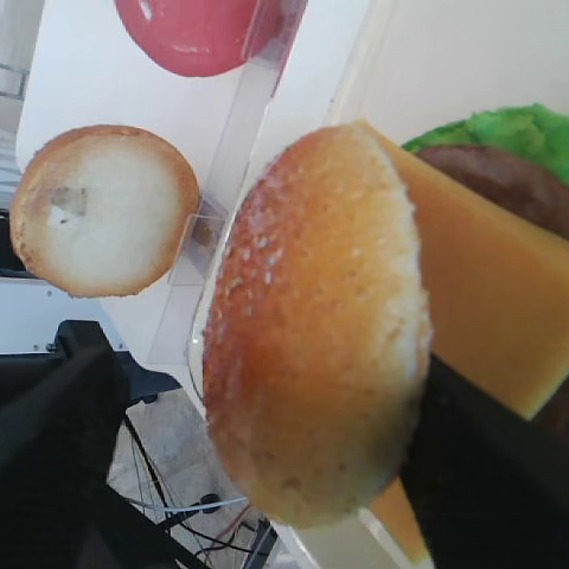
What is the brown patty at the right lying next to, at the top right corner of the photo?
Green lettuce
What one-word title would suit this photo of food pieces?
Burger
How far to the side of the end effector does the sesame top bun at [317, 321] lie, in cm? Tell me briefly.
1.1 cm to the right, approximately.
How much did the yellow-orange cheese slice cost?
The photo doesn't show a price, so I can't tell what it cost.
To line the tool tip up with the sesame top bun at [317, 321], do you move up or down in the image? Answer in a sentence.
Go up to aim at the sesame top bun at [317, 321].
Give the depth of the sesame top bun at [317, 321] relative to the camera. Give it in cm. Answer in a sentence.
It's about 9.7 cm away.
